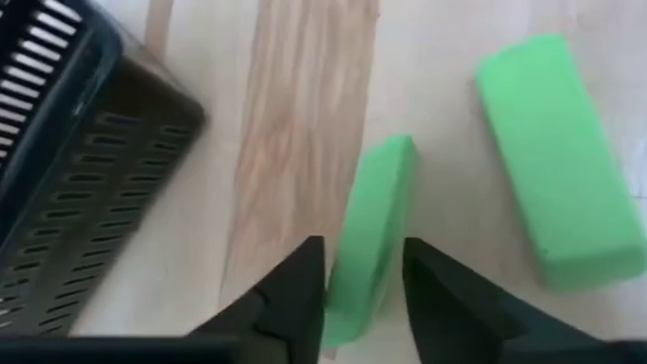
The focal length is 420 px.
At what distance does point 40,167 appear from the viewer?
19.5 centimetres

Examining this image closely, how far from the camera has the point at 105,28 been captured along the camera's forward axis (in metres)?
0.11

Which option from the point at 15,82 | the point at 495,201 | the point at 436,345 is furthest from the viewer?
the point at 15,82

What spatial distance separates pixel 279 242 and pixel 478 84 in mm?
76

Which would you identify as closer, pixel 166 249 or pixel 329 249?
pixel 329 249

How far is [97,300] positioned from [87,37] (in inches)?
4.46

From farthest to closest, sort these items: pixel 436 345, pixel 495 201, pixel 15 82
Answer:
1. pixel 15 82
2. pixel 495 201
3. pixel 436 345

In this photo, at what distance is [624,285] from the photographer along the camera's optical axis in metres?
0.09

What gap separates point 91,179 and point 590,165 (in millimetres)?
136

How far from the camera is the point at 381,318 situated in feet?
0.39

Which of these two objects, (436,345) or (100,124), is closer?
(436,345)

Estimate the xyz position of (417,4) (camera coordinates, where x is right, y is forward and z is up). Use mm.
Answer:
(28, 123, 53)

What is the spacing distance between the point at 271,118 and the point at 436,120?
0.06 m

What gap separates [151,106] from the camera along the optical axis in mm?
126

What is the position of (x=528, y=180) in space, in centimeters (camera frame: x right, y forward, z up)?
(4.8, 9.5, 0.0)

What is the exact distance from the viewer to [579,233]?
0.295ft

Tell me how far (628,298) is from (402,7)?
0.10 meters

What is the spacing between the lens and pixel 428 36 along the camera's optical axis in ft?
0.40

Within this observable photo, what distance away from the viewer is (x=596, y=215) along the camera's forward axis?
8.9 cm

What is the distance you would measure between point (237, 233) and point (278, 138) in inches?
1.40

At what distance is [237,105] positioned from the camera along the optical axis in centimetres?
14.9

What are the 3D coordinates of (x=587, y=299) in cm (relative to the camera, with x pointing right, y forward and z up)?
(6.2, 9.6, -2.8)

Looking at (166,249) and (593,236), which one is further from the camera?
(166,249)
